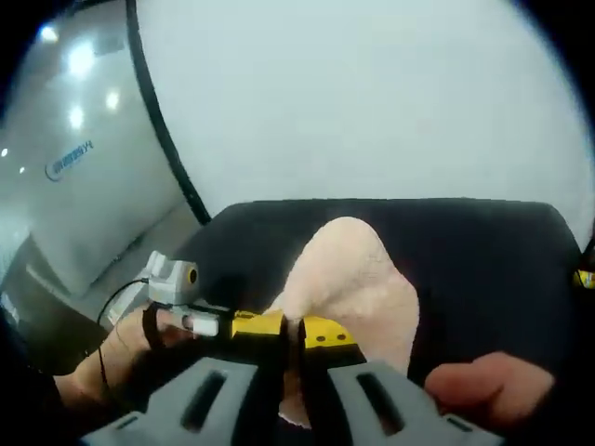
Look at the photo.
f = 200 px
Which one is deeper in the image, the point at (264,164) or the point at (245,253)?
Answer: the point at (264,164)
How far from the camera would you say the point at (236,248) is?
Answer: about 47.3cm
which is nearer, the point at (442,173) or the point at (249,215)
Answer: the point at (442,173)
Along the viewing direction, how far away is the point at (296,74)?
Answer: about 36.7cm
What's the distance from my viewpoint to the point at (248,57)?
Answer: about 36.7cm
